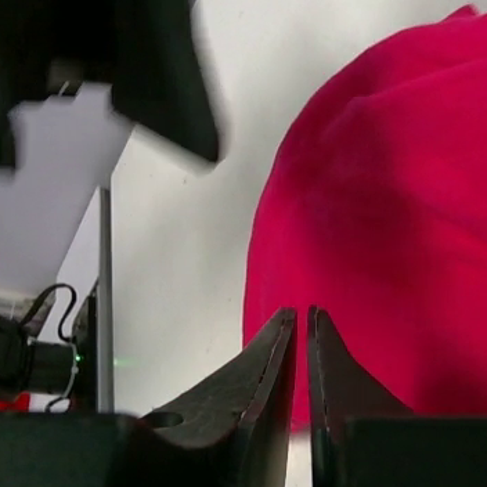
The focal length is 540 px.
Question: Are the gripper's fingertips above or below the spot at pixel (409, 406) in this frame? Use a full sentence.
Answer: The gripper's fingertips appear above the spot at pixel (409, 406) in the frame.

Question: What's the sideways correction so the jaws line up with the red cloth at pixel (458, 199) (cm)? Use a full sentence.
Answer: The side-to-side move that centers the gripper on the red cloth at pixel (458, 199) is 5.2 centimetres to the right.

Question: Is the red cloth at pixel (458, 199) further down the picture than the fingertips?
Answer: No.

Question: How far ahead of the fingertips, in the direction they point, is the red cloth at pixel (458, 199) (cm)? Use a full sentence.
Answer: Projected onto the approach axis, the distance from the fingertips to the red cloth at pixel (458, 199) comes to 5.4 centimetres.

